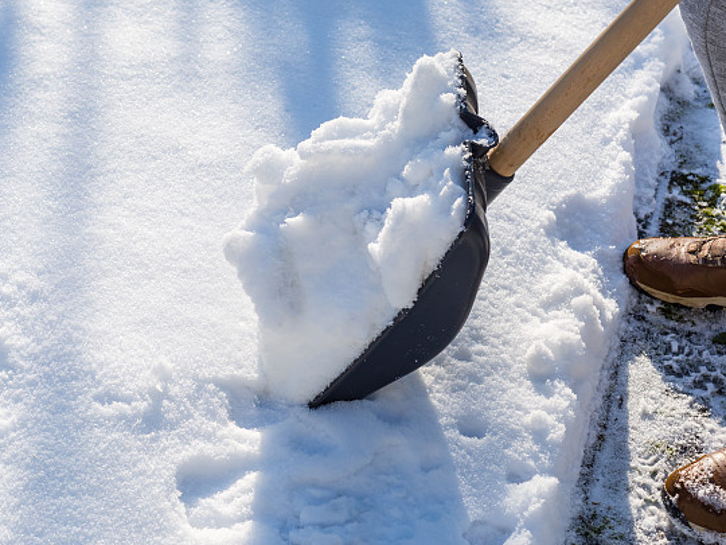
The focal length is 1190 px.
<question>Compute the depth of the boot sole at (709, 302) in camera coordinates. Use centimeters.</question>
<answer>~148.3 cm</answer>
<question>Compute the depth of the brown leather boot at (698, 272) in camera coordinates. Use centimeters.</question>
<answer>~146.1 cm</answer>
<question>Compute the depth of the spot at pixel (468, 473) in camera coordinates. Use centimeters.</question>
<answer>~126.2 cm</answer>
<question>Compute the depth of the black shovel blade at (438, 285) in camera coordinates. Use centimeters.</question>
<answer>~119.9 cm</answer>
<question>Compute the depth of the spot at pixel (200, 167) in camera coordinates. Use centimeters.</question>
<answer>~151.8 cm</answer>
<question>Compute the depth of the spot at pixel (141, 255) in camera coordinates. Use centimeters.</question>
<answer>~141.7 cm</answer>
